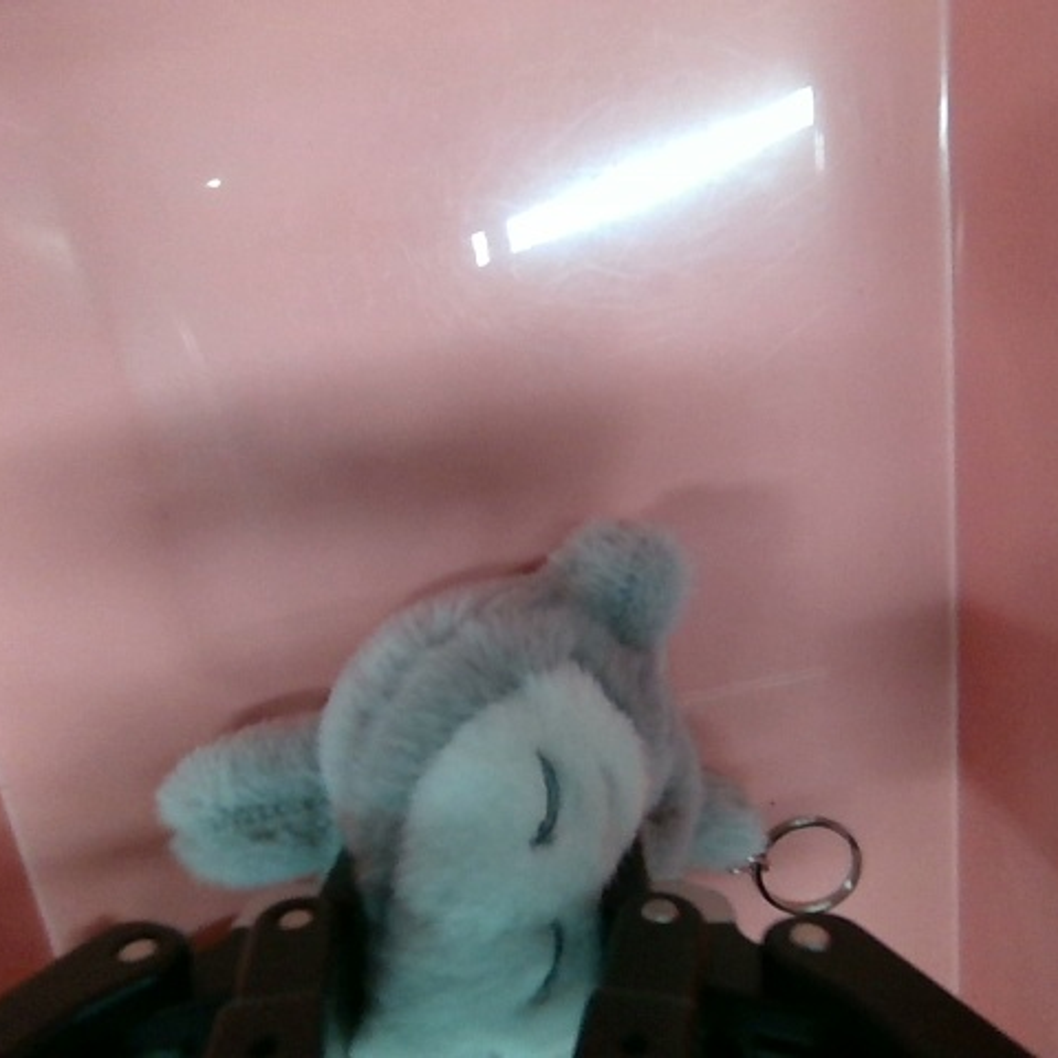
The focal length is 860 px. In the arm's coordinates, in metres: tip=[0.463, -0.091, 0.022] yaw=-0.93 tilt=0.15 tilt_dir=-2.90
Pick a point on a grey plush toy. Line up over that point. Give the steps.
Grey plush toy: at (508, 805)
Where the gripper would land: (497, 842)
Error right in the image ≈ 0.006 m
Error up in the image ≈ 0.028 m
Image right, in the arm's axes = (cos(yaw), sin(yaw)) = (cos(-0.93), sin(-0.93)) = (0.598, -0.802)
Image up, in the arm's axes = (-sin(yaw), cos(yaw)) = (0.802, 0.598)
Move = error right * image right + error up * image up = 0.006 * (0.598, -0.802) + 0.028 * (0.802, 0.598) = (0.026, 0.012) m
Target = tip + move = (0.463, -0.091) + (0.026, 0.012) = (0.489, -0.079) m
Distance to move = sqrt(0.026^2 + 0.012^2) = 0.029 m
Lined up to begin with (within 0.02 m)? 0.029 >= 0.02, so no
